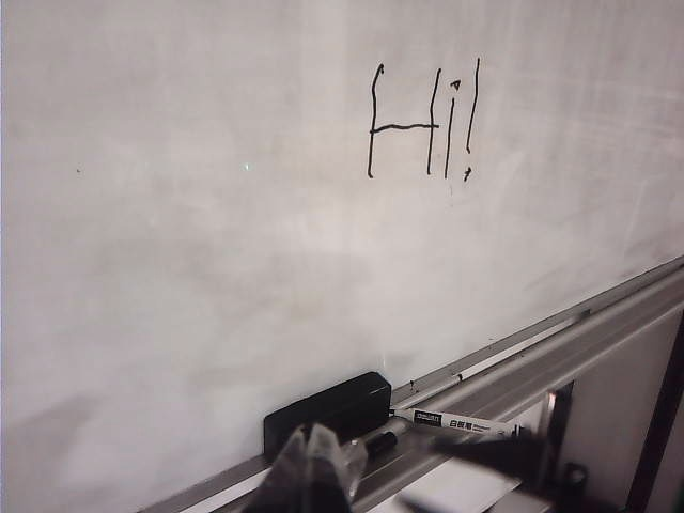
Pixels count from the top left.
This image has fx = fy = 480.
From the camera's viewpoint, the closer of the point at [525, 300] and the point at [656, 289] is the point at [525, 300].
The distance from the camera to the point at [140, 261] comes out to 312 millimetres.
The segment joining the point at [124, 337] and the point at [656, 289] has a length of 853 millimetres.
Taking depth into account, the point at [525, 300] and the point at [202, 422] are 427 millimetres apart.
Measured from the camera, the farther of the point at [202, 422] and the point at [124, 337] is the point at [202, 422].
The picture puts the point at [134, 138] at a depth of 285 millimetres.
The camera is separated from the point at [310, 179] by 368 millimetres.
